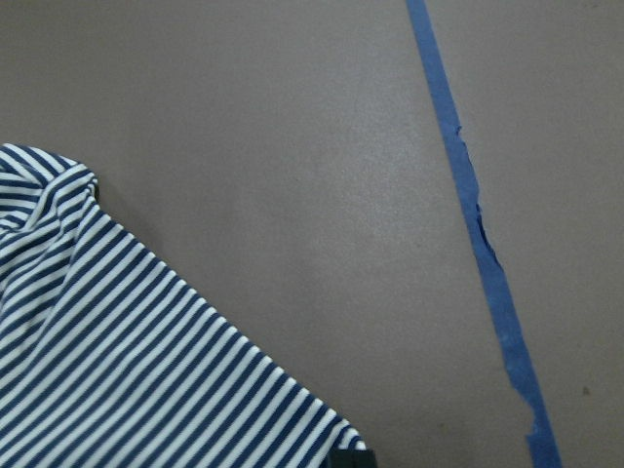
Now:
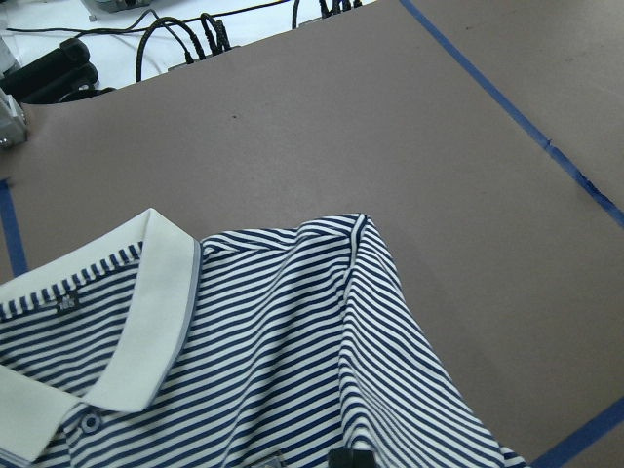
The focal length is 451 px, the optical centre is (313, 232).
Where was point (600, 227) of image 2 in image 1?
[449, 297]
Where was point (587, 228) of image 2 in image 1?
[425, 291]
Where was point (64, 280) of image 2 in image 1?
out of view
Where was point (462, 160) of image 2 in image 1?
[300, 120]
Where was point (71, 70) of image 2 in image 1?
out of view
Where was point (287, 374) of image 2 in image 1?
out of view
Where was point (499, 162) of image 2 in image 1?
[355, 139]
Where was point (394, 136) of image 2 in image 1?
[228, 60]
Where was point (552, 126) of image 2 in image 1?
[483, 105]
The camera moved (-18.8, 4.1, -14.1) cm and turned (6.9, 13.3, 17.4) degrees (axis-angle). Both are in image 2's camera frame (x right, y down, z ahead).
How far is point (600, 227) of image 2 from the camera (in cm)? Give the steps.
In image 1: (449, 297)
Lens distortion: small
Without the rotation = (449, 297) rotated by (-6.9, -13.3, -17.4) degrees = (364, 321)
Parallax in x = 364 - 600 = -236 px
Pixels from centre = 364 - 313 = 51 px
Depth = (focal length × move right - pixels from centre × move ahead) / parallax = (451 × (-18.8) - 51 × (-14.1)) / (-236) = (-8478.8 - (-719.1)) / (-236) = -7759.7 / (-236) = 32.9 cm
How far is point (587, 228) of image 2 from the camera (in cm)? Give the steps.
In image 1: (425, 291)
Lens distortion: small
Without the rotation = (425, 291) rotated by (-6.9, -13.3, -17.4) degrees = (341, 323)
Parallax in x = 341 - 587 = -246 px
Pixels from centre = 341 - 313 = 28 px
Depth = (focal length × move right - pixels from centre × move ahead) / parallax = (451 × (-18.8) - 28 × (-14.1)) / (-246) = (-8478.8 - (-394.8)) / (-246) = -8084 / (-246) = 32.9 cm
